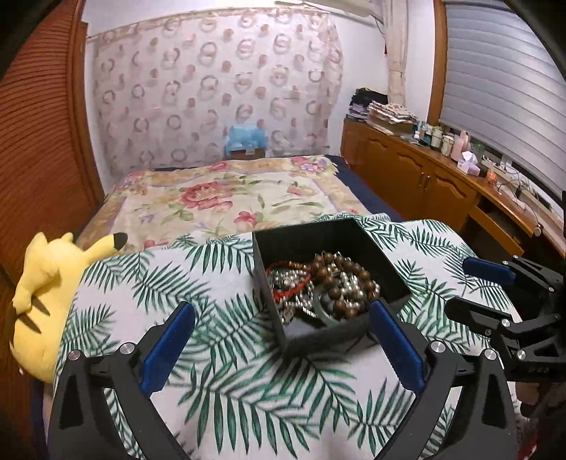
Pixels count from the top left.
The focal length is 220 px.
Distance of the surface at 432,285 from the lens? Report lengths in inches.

About 10.0 inches.

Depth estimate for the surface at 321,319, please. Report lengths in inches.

About 8.0 inches.

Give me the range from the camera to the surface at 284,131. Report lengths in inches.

About 73.2 inches.

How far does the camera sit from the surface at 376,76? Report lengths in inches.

About 63.7 inches.

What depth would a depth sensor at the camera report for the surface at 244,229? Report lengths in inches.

About 31.0 inches.

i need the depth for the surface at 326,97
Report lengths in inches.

About 66.9 inches.

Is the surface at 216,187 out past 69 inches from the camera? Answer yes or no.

No.

